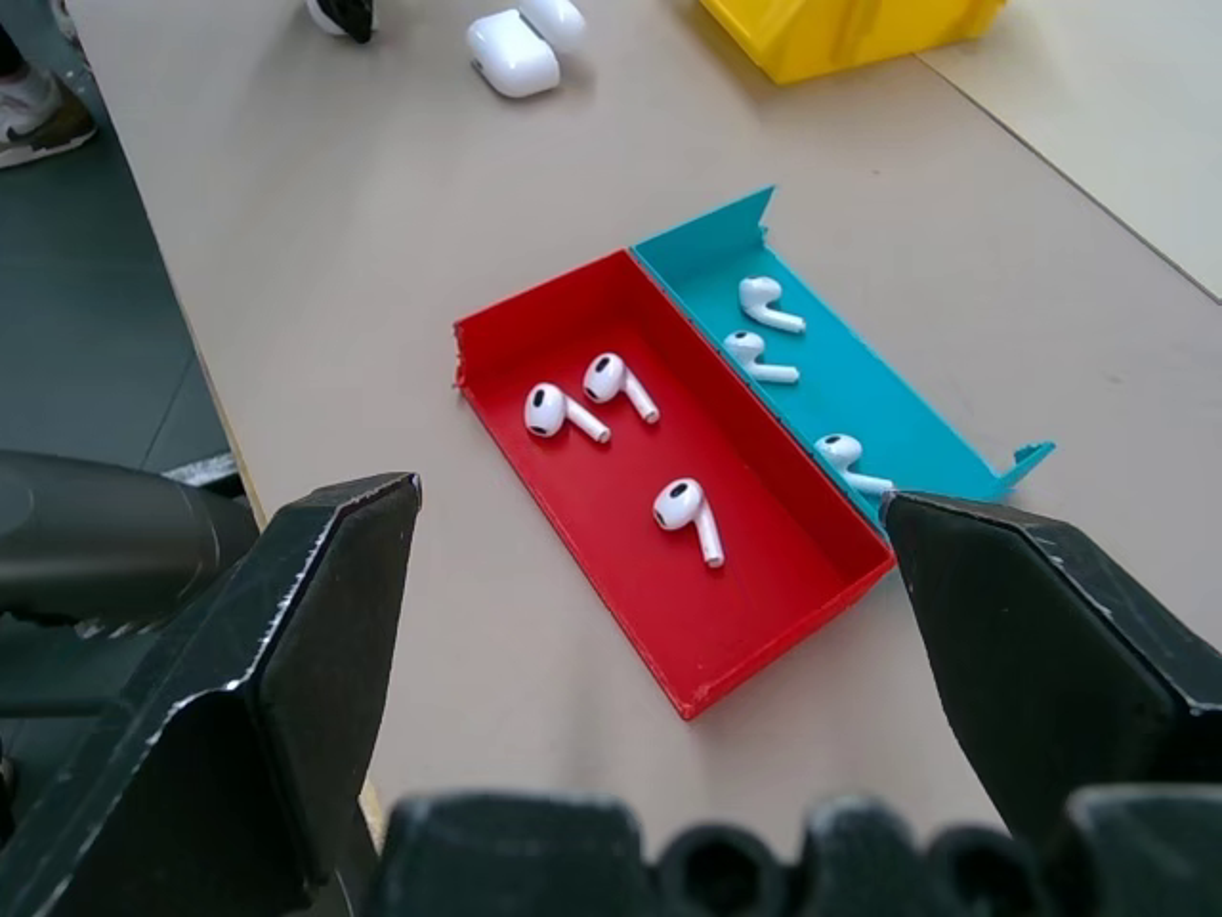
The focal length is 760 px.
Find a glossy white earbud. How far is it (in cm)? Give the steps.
Position in the image: (757, 291)
Opposite edges: (748, 278), (785, 331)
Span in pixels = sqrt((785 - 748)^2 + (331 - 278)^2) = 65 px
True span ≈ 2.6 cm
Depth = focal length * true span / span in pixels = 760 * 2.6 / 65 = 30.4 cm
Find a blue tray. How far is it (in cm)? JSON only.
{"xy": [850, 392], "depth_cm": 29.0}
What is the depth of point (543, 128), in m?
0.36
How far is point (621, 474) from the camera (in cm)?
26.4
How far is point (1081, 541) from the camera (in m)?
0.07
